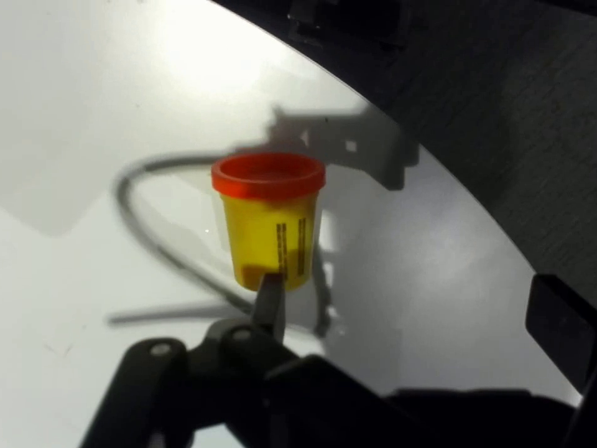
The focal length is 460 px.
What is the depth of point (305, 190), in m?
0.188
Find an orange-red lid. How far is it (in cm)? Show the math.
Location: (272, 176)
Opposite edges: (211, 176), (324, 176)
Apparent span = 324 − 211 = 113 px
True span ≈ 4.7 cm
Depth = focal length × true span / apparent span = 460 × 4.7 / 113 = 19.1 cm
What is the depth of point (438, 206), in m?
0.237
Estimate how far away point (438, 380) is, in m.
0.271
